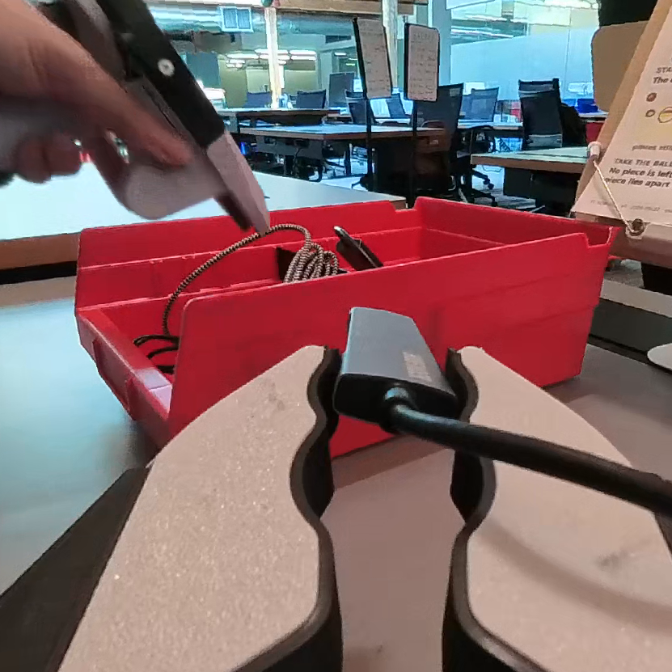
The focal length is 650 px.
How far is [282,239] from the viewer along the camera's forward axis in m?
0.521

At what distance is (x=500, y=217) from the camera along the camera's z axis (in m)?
0.489

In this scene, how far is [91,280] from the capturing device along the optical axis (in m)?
0.448

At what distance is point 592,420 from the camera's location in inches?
14.93

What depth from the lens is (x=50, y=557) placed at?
0.081 m

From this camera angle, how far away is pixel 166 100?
0.315m

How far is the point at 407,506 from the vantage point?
30.3 centimetres

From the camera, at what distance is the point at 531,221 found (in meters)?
0.459

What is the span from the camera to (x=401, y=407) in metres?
0.104

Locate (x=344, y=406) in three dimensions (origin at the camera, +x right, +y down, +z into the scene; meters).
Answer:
(0.002, 0.013, 0.111)
